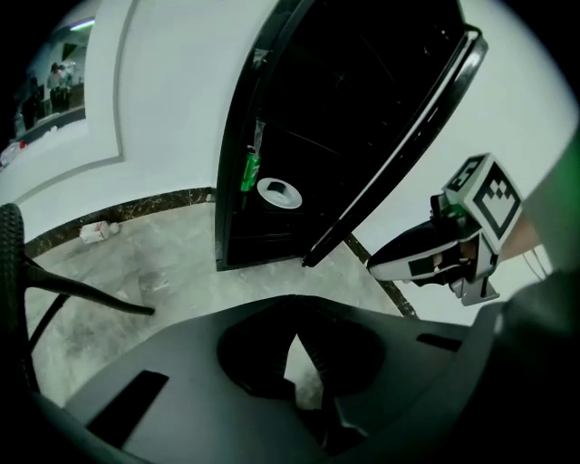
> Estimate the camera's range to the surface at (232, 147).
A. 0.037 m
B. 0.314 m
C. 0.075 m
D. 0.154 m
D.
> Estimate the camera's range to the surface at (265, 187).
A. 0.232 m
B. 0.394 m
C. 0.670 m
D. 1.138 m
B.
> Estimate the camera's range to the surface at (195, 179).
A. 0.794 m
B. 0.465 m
B.
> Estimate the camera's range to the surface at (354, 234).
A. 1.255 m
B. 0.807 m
B.
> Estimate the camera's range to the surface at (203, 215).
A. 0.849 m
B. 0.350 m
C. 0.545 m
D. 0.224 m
C.
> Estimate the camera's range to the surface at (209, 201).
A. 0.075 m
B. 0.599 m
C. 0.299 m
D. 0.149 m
B.
